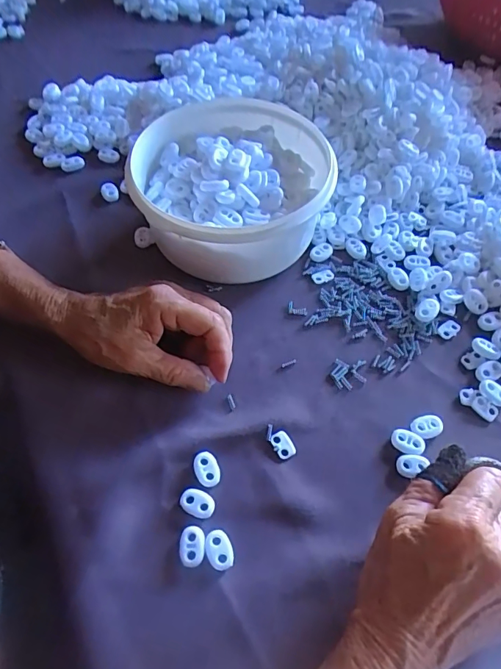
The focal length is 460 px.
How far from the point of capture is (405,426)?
32.1cm

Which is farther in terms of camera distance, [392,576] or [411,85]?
[411,85]

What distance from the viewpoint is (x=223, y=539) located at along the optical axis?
0.28 m

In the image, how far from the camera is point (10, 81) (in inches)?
20.89

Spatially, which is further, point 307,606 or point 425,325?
point 425,325

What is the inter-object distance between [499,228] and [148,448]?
34.2 centimetres

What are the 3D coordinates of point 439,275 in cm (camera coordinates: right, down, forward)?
(15.9, -5.0, 38.3)

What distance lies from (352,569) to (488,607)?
7.8 cm

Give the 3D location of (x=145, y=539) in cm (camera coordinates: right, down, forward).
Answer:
(-6.5, 12.7, 28.3)

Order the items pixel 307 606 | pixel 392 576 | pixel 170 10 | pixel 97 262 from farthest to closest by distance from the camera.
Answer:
1. pixel 170 10
2. pixel 97 262
3. pixel 307 606
4. pixel 392 576

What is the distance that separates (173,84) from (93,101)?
0.292 ft

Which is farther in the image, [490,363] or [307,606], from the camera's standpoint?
[490,363]

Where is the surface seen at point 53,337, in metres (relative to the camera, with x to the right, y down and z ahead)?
(-0.146, 0.002, 0.337)

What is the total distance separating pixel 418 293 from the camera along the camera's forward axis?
1.256 ft

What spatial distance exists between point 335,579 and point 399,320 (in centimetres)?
19.8

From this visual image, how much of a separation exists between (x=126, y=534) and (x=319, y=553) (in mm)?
120

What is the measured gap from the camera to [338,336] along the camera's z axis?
36.4cm

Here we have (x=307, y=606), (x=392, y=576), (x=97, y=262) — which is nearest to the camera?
(x=392, y=576)

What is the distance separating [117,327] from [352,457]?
0.18 meters

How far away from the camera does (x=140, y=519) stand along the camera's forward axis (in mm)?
288

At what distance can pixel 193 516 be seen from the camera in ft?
0.95

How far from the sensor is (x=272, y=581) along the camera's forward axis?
0.898 feet

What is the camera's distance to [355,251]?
406mm
